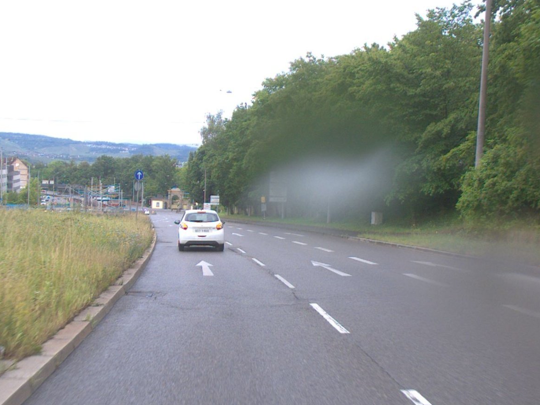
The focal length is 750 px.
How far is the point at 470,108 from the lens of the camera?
129ft

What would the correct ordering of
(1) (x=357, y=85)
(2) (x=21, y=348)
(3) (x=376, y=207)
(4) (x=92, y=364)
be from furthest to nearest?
1. (3) (x=376, y=207)
2. (1) (x=357, y=85)
3. (4) (x=92, y=364)
4. (2) (x=21, y=348)

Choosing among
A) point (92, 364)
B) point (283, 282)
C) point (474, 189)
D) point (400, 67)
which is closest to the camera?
point (92, 364)

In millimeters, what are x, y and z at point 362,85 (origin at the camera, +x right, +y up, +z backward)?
(6108, 7393, -49807)

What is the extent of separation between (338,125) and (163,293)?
127ft

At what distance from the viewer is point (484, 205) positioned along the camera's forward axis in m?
28.9

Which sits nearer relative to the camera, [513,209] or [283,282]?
[283,282]

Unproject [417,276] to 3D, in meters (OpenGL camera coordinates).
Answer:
(3.55, -1.69, -18.10)

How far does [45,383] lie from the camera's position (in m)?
6.33

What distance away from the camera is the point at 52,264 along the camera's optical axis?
36.9 feet

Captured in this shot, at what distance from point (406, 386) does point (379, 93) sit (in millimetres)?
37150

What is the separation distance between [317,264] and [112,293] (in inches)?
383

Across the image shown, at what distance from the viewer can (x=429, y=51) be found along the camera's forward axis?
136 feet

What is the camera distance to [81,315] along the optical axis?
9871 mm

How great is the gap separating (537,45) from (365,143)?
20814 millimetres

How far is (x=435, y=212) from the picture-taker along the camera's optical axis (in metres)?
45.7

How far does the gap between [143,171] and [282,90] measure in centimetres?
3581

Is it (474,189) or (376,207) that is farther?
(376,207)

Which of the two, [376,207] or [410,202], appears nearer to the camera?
[410,202]

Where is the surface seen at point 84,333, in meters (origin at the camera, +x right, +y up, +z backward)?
(-2.16, -1.46, -8.62)

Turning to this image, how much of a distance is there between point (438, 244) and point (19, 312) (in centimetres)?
2240

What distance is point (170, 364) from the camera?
751 centimetres

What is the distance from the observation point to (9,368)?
641 centimetres
